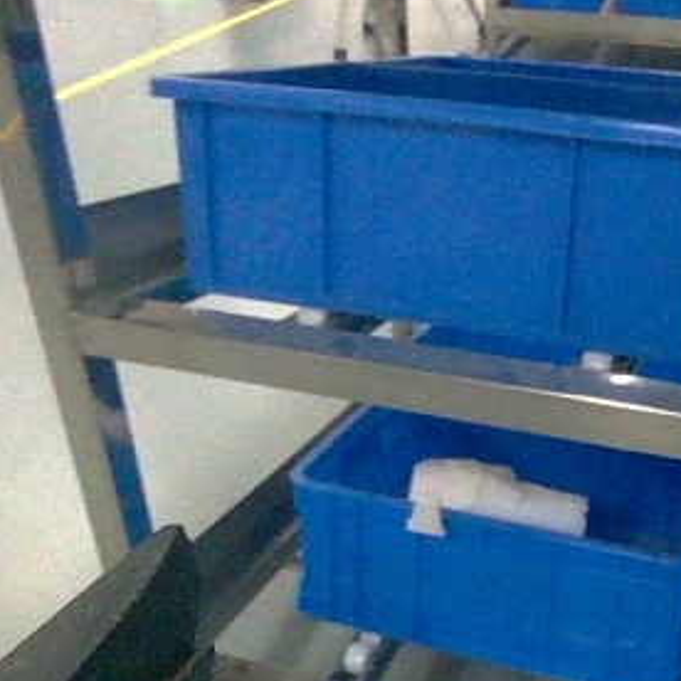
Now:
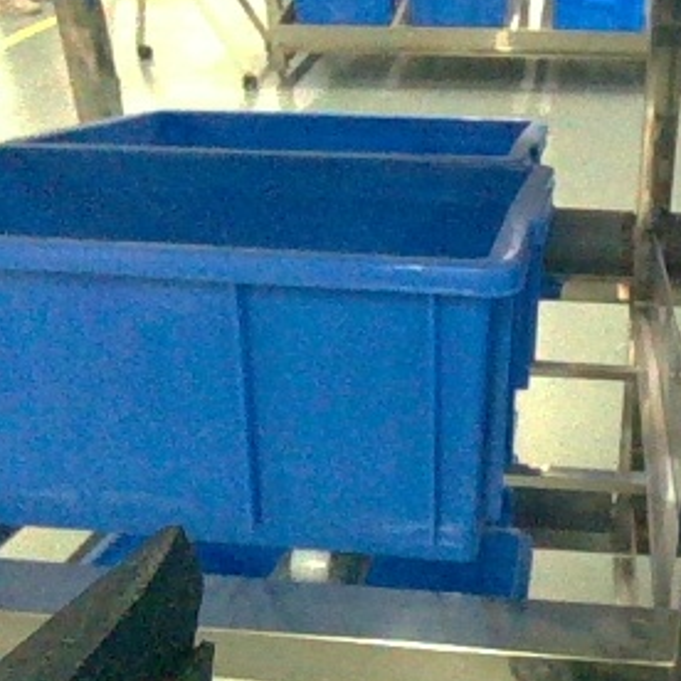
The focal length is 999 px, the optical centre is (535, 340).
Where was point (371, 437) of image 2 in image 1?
[657, 264]
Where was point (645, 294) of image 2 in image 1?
out of view
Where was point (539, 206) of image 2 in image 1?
out of view
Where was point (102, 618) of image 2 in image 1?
on the gripper
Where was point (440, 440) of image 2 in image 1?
out of view
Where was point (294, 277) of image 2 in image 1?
[621, 135]
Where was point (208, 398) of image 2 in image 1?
[541, 226]
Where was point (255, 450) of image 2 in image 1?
[569, 268]
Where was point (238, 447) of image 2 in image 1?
[557, 265]
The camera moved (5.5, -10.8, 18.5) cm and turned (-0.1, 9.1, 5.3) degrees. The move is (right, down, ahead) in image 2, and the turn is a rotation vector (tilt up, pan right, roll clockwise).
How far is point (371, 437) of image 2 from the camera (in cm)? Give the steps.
In image 1: (657, 264)
Lens distortion: small
With the camera's turn undone = (657, 264) rotated by (0.1, -9.1, -5.3) degrees = (490, 259)
Shift in y = 259 - 437 = -178 px
Pixels from centre = 259 - 340 = -81 px
Depth = (focal length * move down - pixels from centre * move ahead) / shift = (999 * (-10.8) - (-81) * 18.5) / (-178) = (-10789.2 - (-1498.5)) / (-178) = -9290.7 / (-178) = 52.2 cm
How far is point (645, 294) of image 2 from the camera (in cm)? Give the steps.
In image 1: out of view, so can't triangulate
Depth: about 105.9 cm
